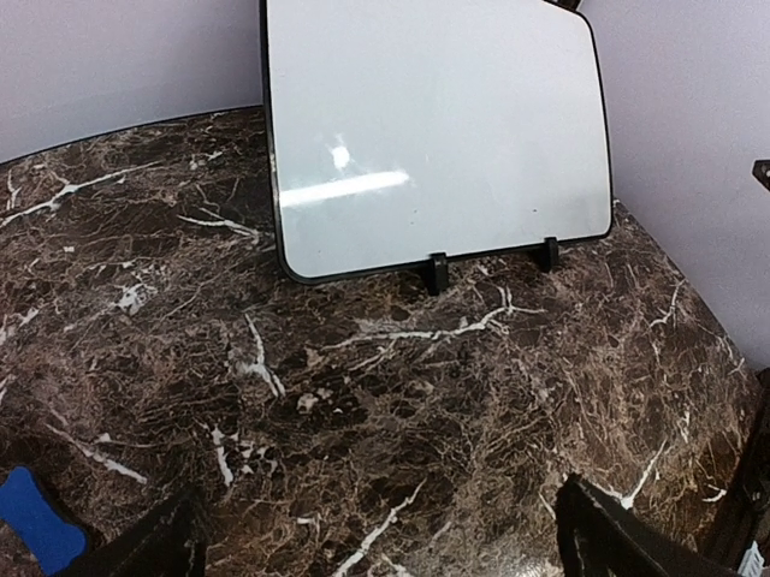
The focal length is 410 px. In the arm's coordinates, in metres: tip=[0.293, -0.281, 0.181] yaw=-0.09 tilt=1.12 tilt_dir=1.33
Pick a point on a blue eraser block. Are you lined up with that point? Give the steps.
Blue eraser block: pixel (54, 541)
Going straight down, the gripper lands at: (305, 543)
Offset right in the image ≈ -0.152 m
Offset up in the image ≈ -0.029 m
Image right, in the arm's axes = (cos(yaw), sin(yaw)) = (cos(-0.09), sin(-0.09)) = (0.996, -0.090)
Image up, in the arm's axes = (-sin(yaw), cos(yaw)) = (0.090, 0.996)
Move = offset right · image right + offset up · image up = -0.152 · (0.996, -0.090) + (-0.029) · (0.090, 0.996) = (-0.154, -0.015) m
Goal = tip + move = (0.293, -0.281) + (-0.154, -0.015) = (0.139, -0.296) m
Distance to move = √((-0.154)² + (-0.015)²) = 0.155 m
Lined up (within 0.02 m)? 0.155 ≥ 0.02, so no
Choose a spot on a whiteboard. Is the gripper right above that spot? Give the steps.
Whiteboard: pixel (437, 125)
Going straight down, the gripper lands at: (305, 543)
Offset right in the image ≈ 0.073 m
Offset up in the image ≈ 0.309 m
Image right, in the arm's axes = (cos(yaw), sin(yaw)) = (cos(-0.09), sin(-0.09)) = (0.996, -0.090)
Image up, in the arm's axes = (-sin(yaw), cos(yaw)) = (0.090, 0.996)
Move = offset right · image right + offset up · image up = 0.073 · (0.996, -0.090) + 0.309 · (0.090, 0.996) = (0.101, 0.301) m
Goal = tip + move = (0.293, -0.281) + (0.101, 0.301) = (0.394, 0.020) m
Distance to move = √(0.101² + 0.301²) = 0.317 m
Lined up (within 0.02 m)? 0.317 ≥ 0.02, so no
